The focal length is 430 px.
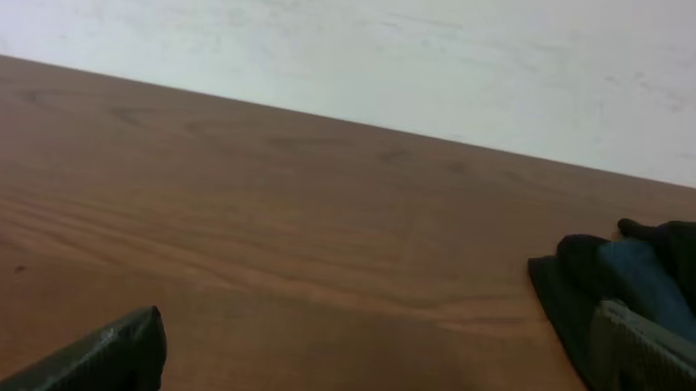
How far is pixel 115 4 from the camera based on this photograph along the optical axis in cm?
56.3

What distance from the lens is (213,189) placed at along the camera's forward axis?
425 millimetres

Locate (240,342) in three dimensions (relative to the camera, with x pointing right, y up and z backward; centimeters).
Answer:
(-7.0, -9.6, -28.8)

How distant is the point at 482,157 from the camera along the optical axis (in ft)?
1.864

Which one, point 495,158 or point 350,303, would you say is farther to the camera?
point 495,158

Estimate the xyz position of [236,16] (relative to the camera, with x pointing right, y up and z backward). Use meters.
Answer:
(-0.141, 0.228, -0.549)

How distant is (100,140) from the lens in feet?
1.546

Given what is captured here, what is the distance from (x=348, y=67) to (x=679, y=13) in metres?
0.407

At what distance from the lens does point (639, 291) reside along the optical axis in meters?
0.343

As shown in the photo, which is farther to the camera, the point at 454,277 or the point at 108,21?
the point at 108,21

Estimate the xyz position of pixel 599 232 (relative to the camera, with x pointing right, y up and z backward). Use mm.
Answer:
(277, -40, -459)

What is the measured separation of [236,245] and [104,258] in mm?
95

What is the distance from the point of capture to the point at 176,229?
0.371 metres

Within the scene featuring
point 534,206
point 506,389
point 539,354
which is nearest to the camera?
point 506,389

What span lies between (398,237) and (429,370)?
139mm

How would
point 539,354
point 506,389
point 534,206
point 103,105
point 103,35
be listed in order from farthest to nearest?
point 103,35
point 103,105
point 534,206
point 539,354
point 506,389

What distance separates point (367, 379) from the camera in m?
0.278

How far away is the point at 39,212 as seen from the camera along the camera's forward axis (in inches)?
14.37

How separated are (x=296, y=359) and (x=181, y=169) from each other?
0.812 ft

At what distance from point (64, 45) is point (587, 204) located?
0.718 meters

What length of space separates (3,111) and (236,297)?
1.264ft

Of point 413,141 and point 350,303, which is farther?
point 413,141

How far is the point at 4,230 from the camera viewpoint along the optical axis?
0.342 metres
